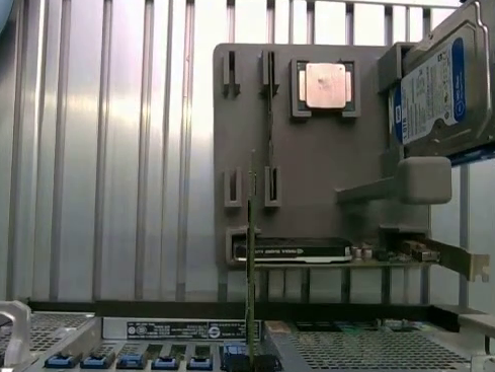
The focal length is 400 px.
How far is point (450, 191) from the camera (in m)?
0.246
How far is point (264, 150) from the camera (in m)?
0.379
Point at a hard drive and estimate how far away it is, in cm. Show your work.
Position in the image: (460, 100)
Opposite edges: (458, 8), (462, 153)
Size in the image = √((462 - 458)² + (153 - 8)²) = 145 px
Physical size ≈ 10.3 cm
Depth = focal length × physical size / size in the image = 400 × 10.3 / 145 = 28.4 cm
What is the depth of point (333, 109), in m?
0.373
